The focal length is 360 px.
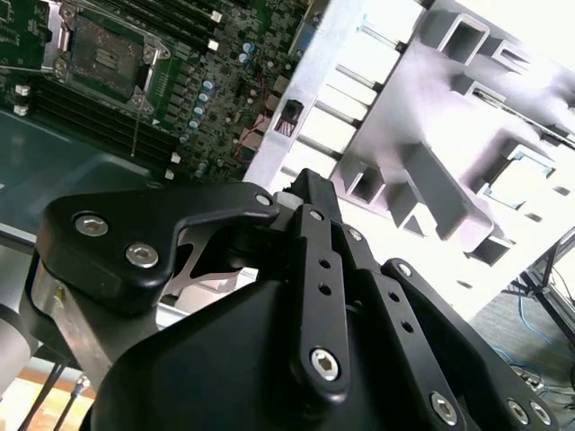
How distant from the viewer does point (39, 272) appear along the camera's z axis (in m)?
0.076

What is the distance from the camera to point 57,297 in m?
0.074

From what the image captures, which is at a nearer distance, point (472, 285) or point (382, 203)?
point (382, 203)

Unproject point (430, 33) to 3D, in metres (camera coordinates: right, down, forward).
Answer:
(0.123, -0.153, 0.299)

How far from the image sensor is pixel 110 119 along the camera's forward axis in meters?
0.346

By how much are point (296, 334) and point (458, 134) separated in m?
0.351

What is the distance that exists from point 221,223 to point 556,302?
1320 mm

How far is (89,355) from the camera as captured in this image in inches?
2.64

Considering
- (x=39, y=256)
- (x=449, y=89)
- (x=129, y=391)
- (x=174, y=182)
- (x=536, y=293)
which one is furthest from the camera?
(x=536, y=293)

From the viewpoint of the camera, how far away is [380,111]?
348mm

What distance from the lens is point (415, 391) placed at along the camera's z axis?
0.066 metres

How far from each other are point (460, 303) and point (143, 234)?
1.650 feet

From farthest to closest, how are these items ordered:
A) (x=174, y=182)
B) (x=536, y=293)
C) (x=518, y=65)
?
1. (x=536, y=293)
2. (x=174, y=182)
3. (x=518, y=65)

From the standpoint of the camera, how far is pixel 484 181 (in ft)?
1.218

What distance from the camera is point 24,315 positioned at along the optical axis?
85mm

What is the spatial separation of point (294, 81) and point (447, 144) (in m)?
0.243

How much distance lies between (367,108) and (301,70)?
0.631ft

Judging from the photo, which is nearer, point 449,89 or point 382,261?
point 449,89

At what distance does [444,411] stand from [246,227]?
0.219ft

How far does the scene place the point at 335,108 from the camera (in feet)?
1.157

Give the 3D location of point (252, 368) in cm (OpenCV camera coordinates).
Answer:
(-0.6, 2.8, 6.4)

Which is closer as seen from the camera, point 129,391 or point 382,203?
point 129,391

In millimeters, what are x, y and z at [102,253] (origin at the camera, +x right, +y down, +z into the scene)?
(-35, 8, 68)
